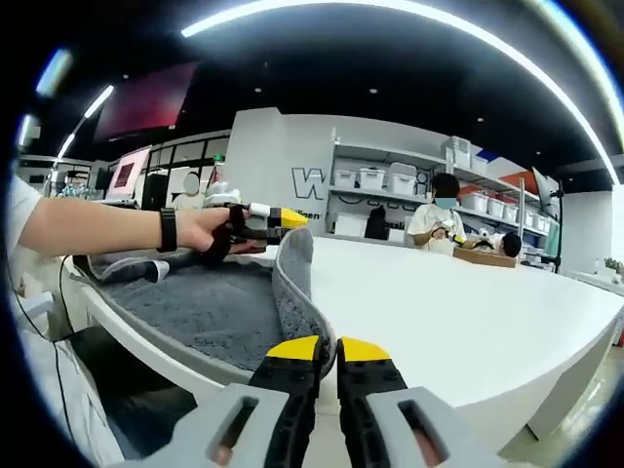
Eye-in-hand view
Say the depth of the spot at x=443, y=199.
About 136.2 centimeters.

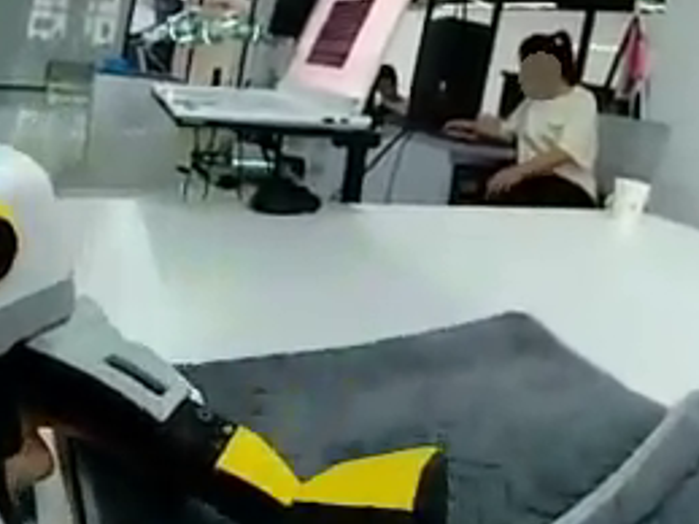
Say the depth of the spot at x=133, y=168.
About 378.6 centimeters.

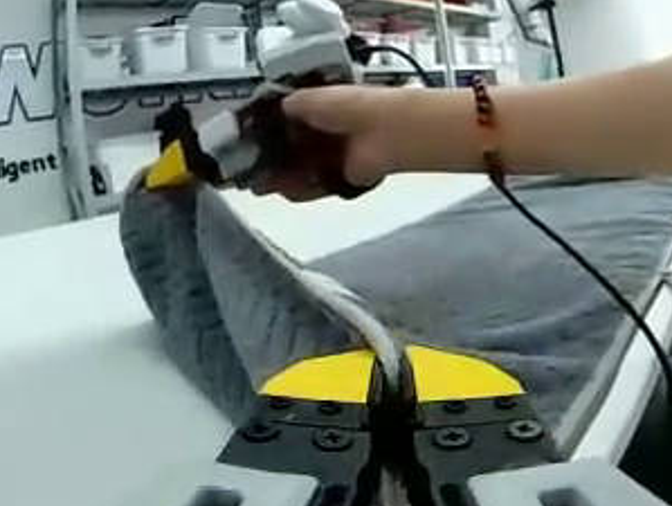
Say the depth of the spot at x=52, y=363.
About 31.0 centimeters.

